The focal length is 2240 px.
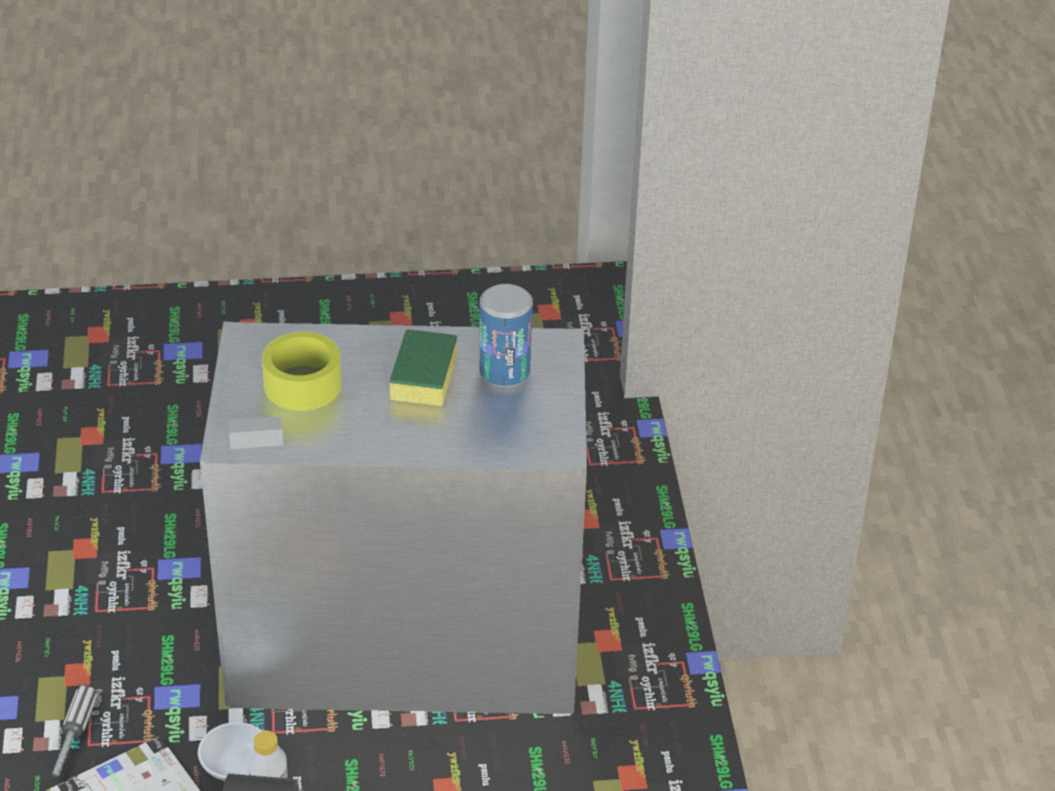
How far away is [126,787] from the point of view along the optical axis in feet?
9.597

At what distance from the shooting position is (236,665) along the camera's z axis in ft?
9.805

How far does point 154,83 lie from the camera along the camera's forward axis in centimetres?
534.9

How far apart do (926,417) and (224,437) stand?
2080mm

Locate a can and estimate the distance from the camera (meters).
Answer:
[505,335], 2.804 meters

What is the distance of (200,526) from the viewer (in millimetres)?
3309

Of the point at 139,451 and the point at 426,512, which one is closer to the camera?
the point at 426,512

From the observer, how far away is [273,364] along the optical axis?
9.352 feet

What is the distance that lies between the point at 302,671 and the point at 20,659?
0.417 meters

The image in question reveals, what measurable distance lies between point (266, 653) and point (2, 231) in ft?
7.215

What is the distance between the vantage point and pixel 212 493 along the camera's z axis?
9.120 ft

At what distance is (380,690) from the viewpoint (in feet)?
9.907

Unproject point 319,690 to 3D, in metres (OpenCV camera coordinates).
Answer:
(-0.281, 0.398, 3.020)

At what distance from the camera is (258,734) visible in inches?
112.12

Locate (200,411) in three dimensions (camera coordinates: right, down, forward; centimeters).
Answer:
(-51.3, 2.5, 350.0)

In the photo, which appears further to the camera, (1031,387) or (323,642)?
(1031,387)

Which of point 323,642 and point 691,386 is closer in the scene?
point 323,642

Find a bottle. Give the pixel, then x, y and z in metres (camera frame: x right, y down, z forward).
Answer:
(266, 757), at (-0.331, 0.460, 2.841)

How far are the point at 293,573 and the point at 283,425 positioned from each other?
0.668ft
